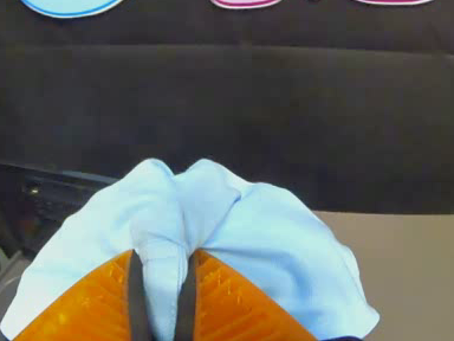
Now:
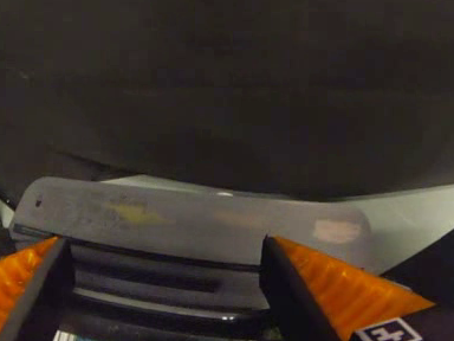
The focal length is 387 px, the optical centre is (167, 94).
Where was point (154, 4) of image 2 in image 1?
[146, 128]
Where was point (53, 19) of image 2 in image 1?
[80, 127]
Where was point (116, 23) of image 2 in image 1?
[121, 137]
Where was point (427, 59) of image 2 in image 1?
[341, 181]
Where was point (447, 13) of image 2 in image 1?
[353, 146]
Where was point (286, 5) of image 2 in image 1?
[231, 137]
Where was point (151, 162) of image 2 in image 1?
hidden
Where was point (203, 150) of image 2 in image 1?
hidden
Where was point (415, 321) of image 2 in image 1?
on the gripper
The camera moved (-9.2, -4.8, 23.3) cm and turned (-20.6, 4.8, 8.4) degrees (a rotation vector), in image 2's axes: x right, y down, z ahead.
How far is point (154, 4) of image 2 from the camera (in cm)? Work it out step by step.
In image 1: (146, 128)
Lens distortion: too large to triangulate
Depth by eye: about 47.1 cm
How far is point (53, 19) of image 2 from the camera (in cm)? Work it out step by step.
In image 1: (80, 127)
Lens distortion: too large to triangulate
Depth by eye: about 51.5 cm
